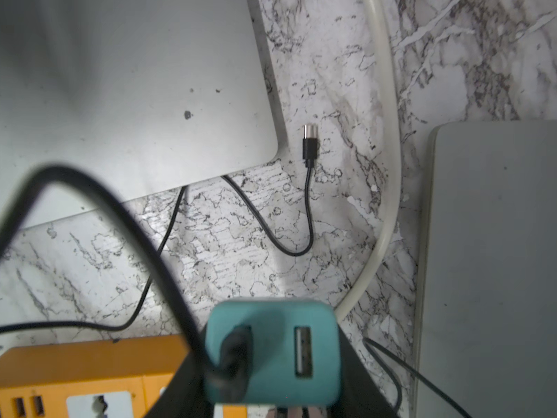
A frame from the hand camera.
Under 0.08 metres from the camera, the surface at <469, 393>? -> Nope.
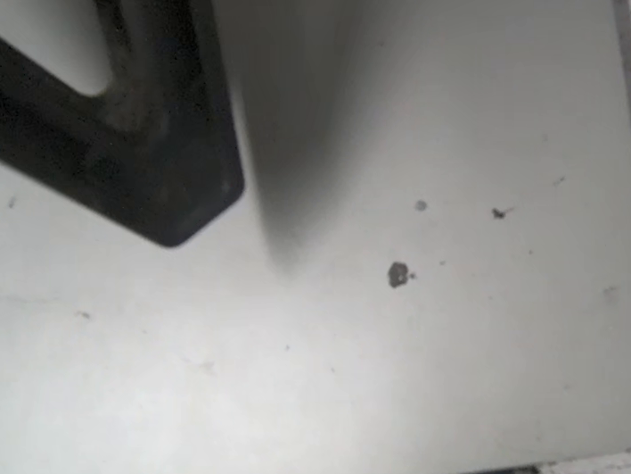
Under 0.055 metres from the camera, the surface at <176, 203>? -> Nope.
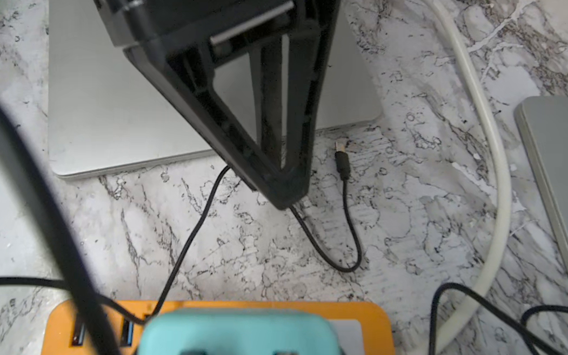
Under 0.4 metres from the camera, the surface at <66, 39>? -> Yep.
